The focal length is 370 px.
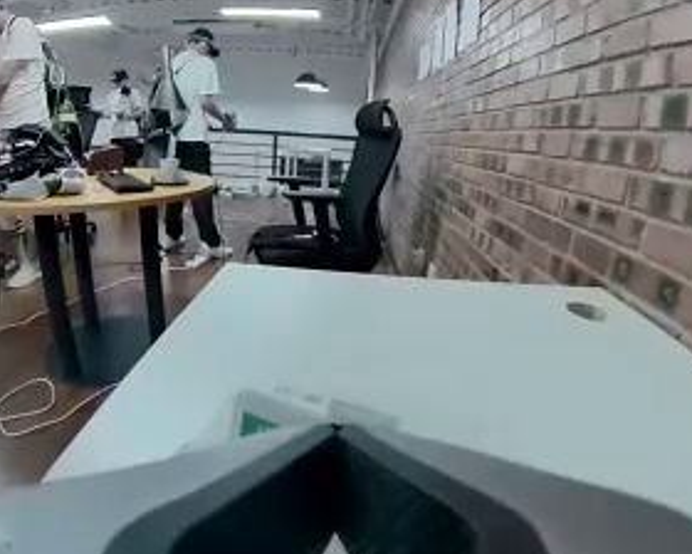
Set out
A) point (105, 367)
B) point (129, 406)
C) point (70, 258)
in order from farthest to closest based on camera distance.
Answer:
point (70, 258), point (105, 367), point (129, 406)

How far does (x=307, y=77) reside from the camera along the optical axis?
3985mm

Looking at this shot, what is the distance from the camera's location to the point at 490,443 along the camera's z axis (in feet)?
0.808

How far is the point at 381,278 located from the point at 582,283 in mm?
368

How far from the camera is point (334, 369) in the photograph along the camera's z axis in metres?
0.325

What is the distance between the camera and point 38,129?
3.111ft

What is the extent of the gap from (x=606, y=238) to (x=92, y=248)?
3.126m

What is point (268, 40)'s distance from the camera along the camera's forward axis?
3.960m

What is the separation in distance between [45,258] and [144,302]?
33.23 inches

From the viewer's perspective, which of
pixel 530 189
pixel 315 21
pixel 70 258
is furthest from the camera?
pixel 315 21

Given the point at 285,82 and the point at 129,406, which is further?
the point at 285,82

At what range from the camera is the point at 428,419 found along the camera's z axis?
0.886 ft

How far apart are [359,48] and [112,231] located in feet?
11.171

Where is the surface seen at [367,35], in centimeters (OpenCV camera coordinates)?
(26.5, -285.4, 390.2)

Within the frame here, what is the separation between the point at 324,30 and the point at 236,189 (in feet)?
7.544

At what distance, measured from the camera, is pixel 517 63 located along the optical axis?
2.776 feet

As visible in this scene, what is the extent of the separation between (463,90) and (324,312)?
4.144ft

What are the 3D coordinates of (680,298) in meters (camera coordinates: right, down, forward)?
(0.418, 0.034, 0.379)

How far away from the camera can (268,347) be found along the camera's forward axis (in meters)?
0.349

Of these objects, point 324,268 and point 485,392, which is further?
point 324,268

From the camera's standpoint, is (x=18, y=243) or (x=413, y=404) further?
(x=18, y=243)

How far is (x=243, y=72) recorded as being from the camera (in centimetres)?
415.5

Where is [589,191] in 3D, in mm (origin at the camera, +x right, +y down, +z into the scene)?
(428, -143, 579)
